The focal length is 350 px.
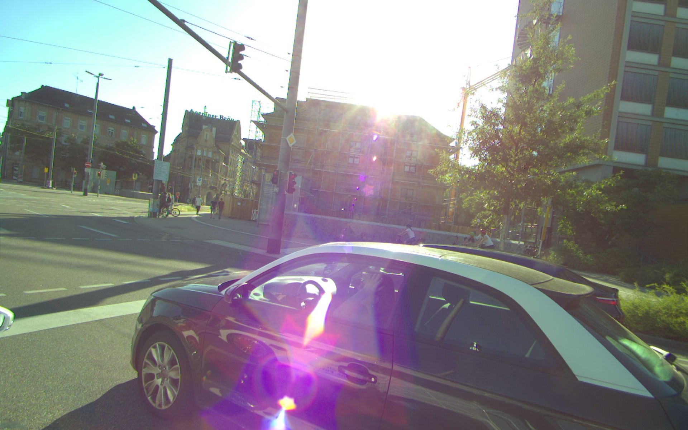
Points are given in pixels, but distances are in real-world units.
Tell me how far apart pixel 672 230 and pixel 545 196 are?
76.4 feet

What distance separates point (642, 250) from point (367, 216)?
2148cm

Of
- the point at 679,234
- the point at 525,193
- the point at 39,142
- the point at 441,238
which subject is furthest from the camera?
the point at 39,142

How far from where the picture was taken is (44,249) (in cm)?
852

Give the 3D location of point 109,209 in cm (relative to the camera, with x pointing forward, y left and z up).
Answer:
(2707, 1810, 112)

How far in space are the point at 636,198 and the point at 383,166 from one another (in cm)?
2178

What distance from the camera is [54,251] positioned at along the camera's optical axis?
846cm

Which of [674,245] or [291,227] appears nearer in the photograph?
[291,227]

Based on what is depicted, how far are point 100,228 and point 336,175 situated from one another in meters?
24.9

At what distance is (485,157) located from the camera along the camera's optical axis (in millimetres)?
9233

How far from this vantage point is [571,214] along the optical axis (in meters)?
24.9

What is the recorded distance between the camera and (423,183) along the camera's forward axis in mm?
36981

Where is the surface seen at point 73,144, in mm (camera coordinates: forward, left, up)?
(69836, 53793, 15190)

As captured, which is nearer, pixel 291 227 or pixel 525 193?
pixel 525 193

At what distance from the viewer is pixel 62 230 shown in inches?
496

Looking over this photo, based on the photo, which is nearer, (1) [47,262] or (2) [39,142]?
(1) [47,262]

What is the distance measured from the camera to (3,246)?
8.17 metres

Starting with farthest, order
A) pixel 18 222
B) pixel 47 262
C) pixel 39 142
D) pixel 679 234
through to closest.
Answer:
pixel 39 142
pixel 679 234
pixel 18 222
pixel 47 262

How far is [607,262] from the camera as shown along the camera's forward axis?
71.7 feet

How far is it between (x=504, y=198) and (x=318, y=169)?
92.5 feet

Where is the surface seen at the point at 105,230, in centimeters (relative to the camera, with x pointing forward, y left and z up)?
(1460, 990, -22)

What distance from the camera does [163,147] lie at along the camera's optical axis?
2405cm

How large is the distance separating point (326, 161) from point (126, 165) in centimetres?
5715
